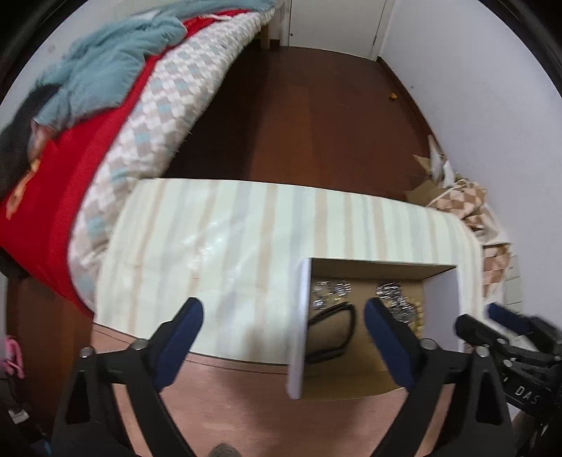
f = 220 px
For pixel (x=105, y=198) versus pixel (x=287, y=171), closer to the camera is pixel (x=105, y=198).
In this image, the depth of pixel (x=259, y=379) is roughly 19.6 centimetres.
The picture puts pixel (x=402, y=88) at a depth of 114.5 centimetres.
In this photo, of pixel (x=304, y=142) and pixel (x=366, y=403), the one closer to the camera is pixel (x=366, y=403).
